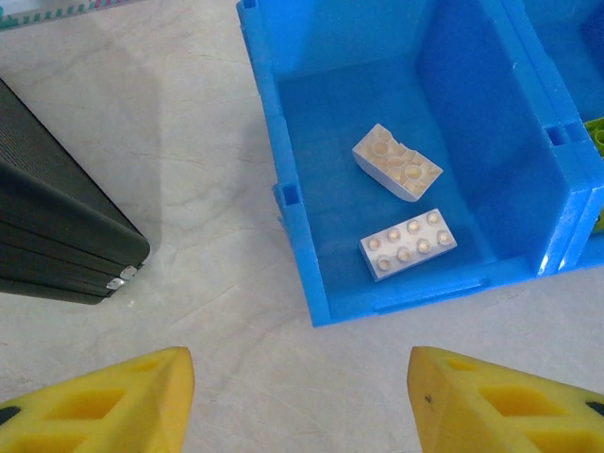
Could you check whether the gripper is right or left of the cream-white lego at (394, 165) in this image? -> Left.
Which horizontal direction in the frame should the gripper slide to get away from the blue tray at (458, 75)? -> Left.
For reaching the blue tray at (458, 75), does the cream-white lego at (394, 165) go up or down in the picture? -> Up.
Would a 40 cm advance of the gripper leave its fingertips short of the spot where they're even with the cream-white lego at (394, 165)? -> No.
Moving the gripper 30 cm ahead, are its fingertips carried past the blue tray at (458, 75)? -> Yes.
